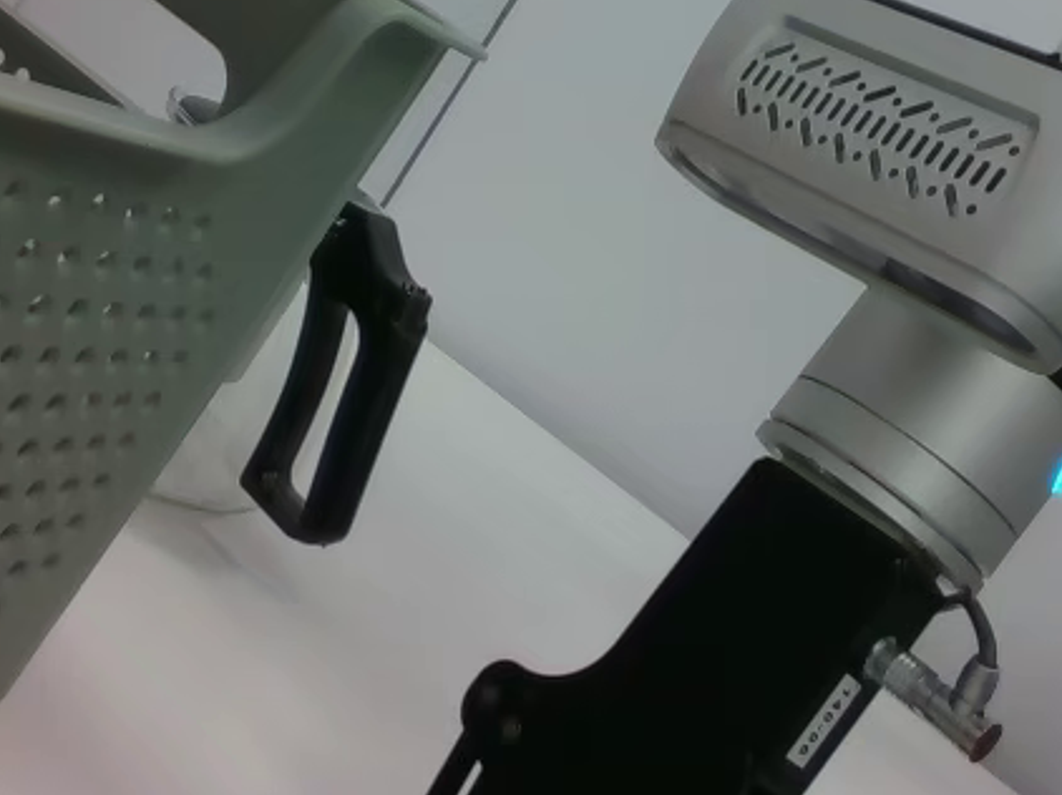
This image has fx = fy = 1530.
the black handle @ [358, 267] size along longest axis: 10.9 cm.
